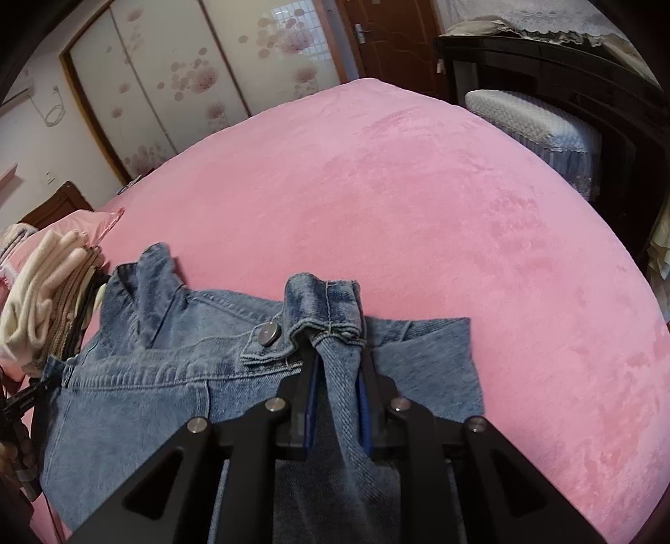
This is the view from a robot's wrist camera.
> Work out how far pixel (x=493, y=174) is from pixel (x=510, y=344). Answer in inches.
7.3 in
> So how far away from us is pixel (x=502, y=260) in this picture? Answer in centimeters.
15.4 cm
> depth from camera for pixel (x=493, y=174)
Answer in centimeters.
21.0 cm
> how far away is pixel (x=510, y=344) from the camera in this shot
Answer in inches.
4.7 in
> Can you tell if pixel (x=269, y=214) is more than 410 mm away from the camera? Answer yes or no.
No
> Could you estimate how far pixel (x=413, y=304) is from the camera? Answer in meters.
0.156 m
